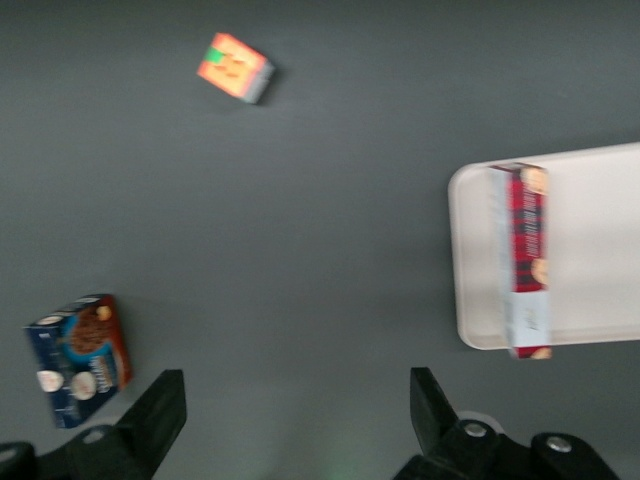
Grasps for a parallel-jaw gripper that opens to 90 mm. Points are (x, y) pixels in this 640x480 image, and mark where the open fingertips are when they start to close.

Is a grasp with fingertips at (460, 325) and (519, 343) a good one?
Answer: No

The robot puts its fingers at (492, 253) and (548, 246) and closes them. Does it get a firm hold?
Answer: Yes

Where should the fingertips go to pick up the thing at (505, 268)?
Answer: [[497, 269], [547, 264]]

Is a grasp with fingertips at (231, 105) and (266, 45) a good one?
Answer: Yes

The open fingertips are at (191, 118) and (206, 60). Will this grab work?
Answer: No

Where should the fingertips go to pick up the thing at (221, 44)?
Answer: [[228, 99], [256, 44]]

